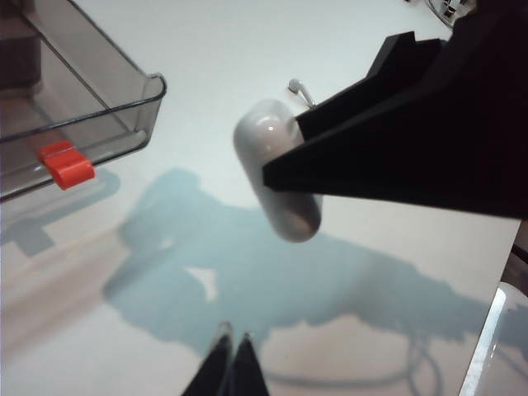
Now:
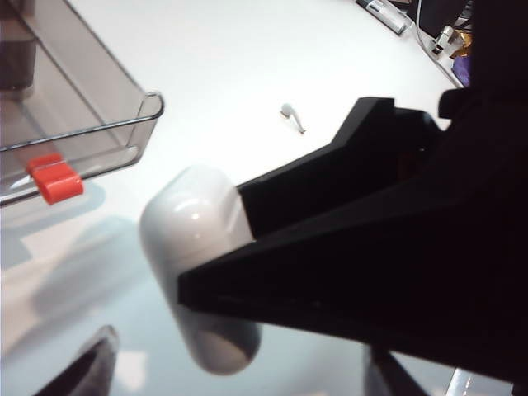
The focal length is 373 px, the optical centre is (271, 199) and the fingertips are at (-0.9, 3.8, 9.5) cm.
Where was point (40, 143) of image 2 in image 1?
[48, 129]
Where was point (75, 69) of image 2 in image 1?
[79, 60]
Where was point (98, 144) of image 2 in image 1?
[106, 130]
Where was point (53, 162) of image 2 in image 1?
[63, 148]
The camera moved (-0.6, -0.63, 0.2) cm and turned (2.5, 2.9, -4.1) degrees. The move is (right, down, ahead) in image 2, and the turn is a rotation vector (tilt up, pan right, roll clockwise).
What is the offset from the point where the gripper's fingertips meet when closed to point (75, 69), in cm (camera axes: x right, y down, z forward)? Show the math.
Match in image 1: (79, 60)
Lens distortion: small
With the camera's turn undone = (79, 60) rotated by (-2.5, -2.9, 4.1) degrees = (68, 61)
Parallax in y = 61 − 69 = -8 px, too small to triangulate
Depth ≈ 23.2 cm
Right of the camera ≈ -12.0 cm
Down from the camera ≈ -8.0 cm
From the fingertips = (right, down, depth) − fingertips = (-12.0, -8.0, 23.2) − (-0.9, 3.8, 9.5) = (-11.1, -11.8, 13.7) cm
Between the fingers? no
